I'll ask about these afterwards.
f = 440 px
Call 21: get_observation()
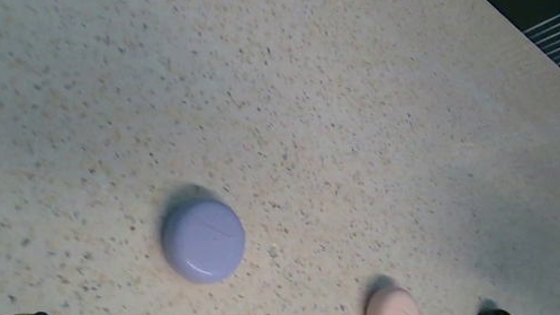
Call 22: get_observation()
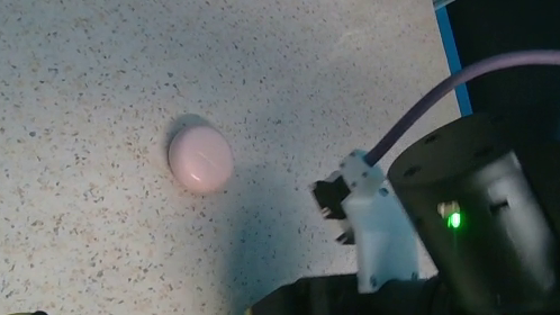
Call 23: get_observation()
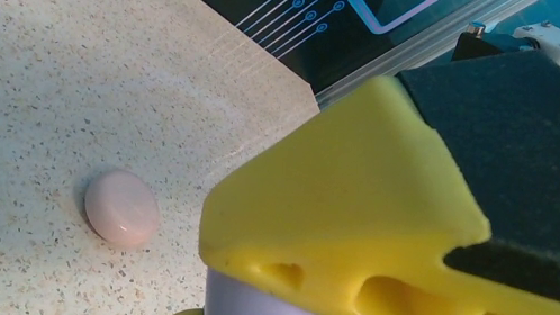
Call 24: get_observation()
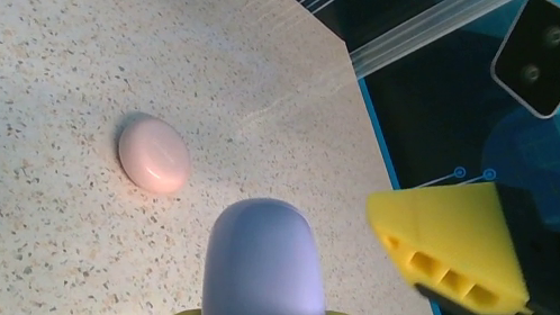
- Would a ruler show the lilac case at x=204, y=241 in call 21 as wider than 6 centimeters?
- No
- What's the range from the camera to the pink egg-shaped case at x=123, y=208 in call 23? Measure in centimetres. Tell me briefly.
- Approximately 25.8 centimeters.
